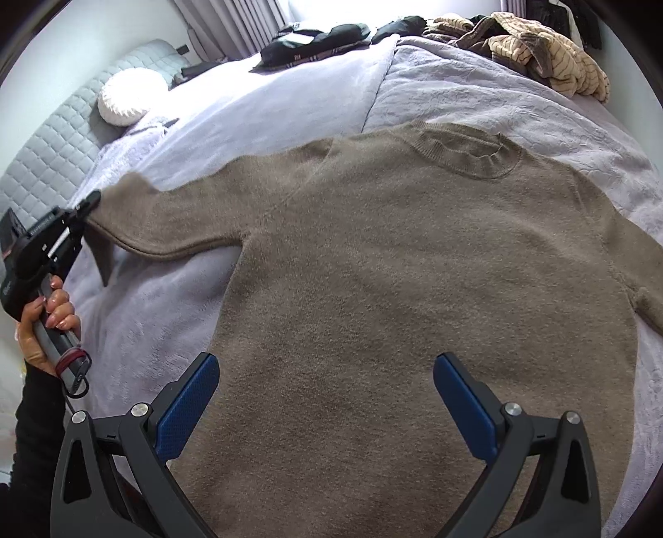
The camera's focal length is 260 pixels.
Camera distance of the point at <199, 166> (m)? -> Maybe 0.343 m.
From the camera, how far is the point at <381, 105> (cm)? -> The camera is 32.3 cm from the point at <381, 105>.
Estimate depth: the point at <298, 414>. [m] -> 0.162 m or so.
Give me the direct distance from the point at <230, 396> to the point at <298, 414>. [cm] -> Roughly 5.9 cm in a straight line.
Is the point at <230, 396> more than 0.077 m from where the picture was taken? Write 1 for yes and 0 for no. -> 1
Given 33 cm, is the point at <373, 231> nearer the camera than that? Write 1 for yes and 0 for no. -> 1
